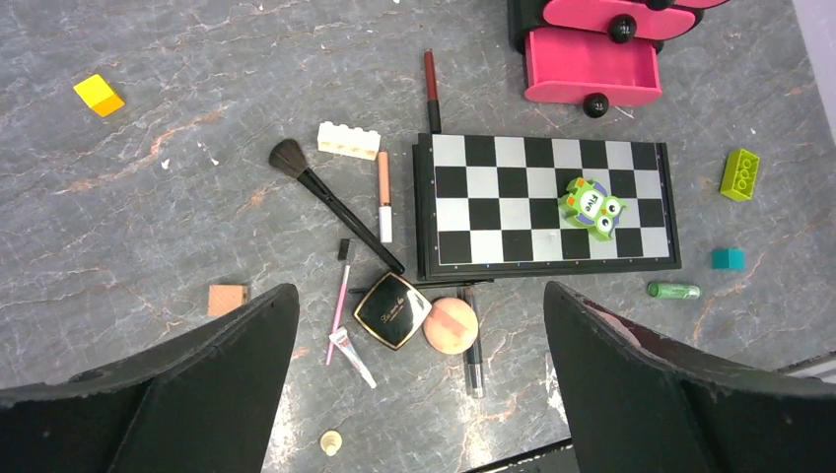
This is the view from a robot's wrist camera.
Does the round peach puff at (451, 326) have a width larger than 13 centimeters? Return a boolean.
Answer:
False
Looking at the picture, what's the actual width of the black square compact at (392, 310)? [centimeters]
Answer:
~6.5 centimeters
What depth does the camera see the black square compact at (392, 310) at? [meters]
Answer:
~0.442 meters
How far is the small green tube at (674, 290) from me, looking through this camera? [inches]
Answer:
~20.7 inches
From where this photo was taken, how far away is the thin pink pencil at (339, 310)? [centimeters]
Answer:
~44.8 centimeters
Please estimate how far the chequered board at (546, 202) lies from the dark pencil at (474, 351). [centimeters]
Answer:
~18.4 centimeters
